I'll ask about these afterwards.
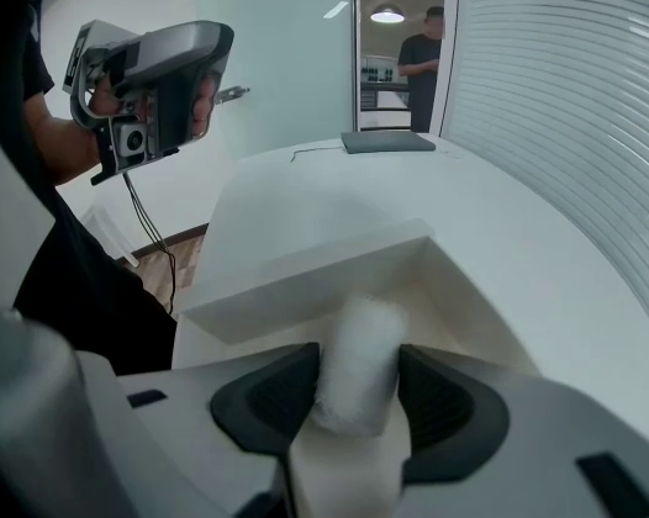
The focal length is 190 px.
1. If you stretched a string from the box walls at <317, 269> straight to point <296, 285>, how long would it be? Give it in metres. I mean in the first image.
0.018 m
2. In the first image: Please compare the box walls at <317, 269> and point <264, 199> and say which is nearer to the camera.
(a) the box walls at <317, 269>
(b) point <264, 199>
(a)
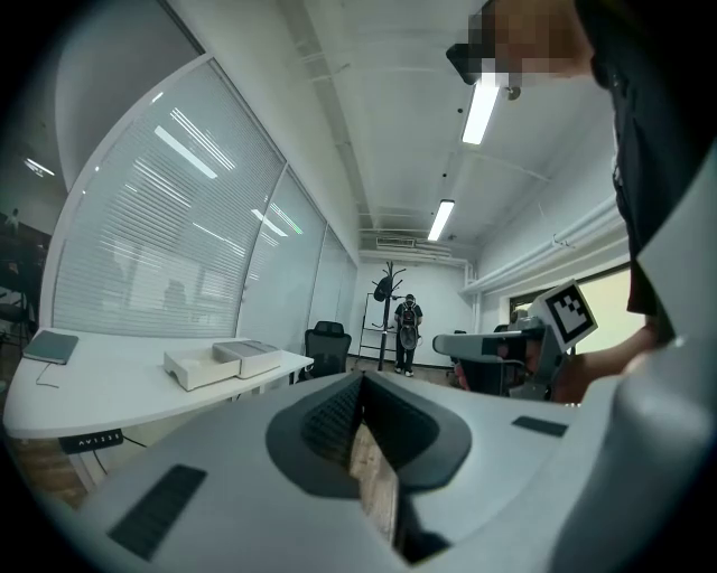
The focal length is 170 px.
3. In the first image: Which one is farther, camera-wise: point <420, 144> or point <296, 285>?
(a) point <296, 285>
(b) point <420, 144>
(b)
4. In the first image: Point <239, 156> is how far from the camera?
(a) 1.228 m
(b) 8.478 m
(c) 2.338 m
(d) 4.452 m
(a)
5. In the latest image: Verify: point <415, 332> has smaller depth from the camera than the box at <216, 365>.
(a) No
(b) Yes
(a)
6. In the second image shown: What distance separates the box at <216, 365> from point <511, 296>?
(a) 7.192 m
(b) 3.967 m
(b)
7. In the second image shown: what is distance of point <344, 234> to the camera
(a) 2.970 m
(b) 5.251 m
(a)
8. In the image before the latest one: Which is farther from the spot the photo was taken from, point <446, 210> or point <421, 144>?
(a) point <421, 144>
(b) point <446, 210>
(a)
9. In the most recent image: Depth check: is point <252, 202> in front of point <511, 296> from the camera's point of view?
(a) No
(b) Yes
(b)
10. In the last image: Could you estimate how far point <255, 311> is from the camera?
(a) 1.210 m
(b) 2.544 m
(a)
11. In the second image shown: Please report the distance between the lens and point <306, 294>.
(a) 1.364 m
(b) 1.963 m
(b)
